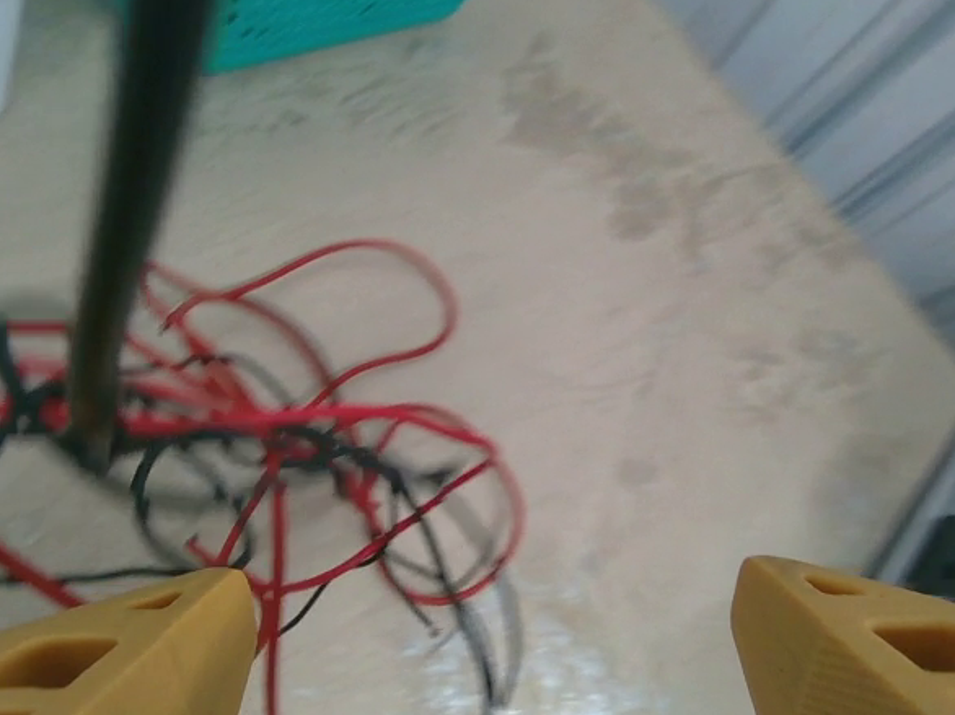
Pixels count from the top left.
Suppose the image is cut in two down the middle and only the right piece is saved. Is the part of the teal basket located at <272, 13> in the saved piece?
=> No
To turn away from the white basket located at <5, 21>, should the wrist camera pan right or left?
=> Right
